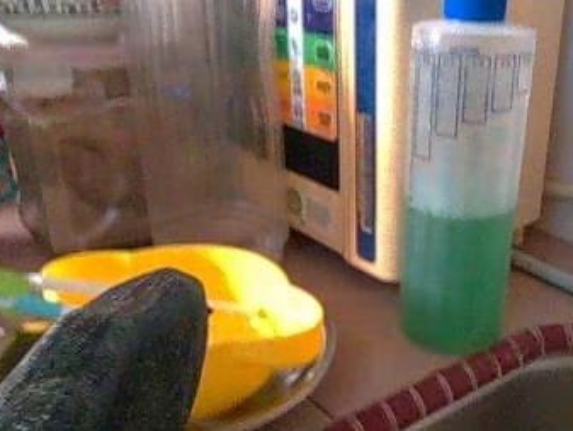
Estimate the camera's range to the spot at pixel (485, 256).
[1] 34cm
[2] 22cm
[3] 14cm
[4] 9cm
1
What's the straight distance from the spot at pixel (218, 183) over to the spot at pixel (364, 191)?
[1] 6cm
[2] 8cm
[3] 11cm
3
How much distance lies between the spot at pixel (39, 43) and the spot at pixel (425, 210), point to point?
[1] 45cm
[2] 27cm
2
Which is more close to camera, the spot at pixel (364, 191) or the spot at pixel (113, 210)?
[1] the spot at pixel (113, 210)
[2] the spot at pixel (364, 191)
2
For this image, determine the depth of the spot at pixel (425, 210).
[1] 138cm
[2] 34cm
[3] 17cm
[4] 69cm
2
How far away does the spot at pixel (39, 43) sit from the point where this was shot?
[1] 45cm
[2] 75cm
1
